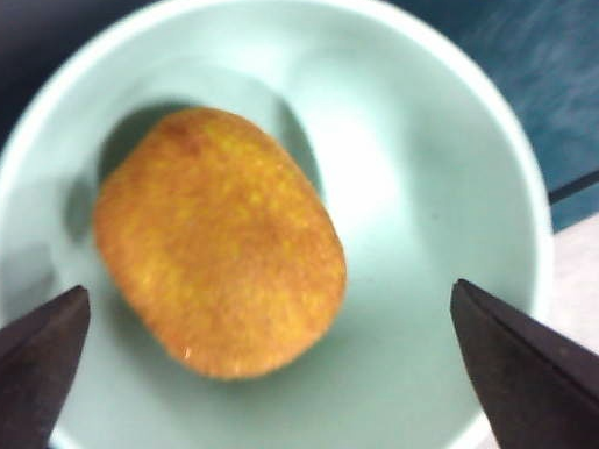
hand-cam up/down offset from the tool axis to the mint-teal bowl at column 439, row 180 - 12 millimeters up
measured fingertip distance to the orange-brown fruit - 19 millimeters
the mint-teal bowl along-axis offset from fingertips - 44 millimeters
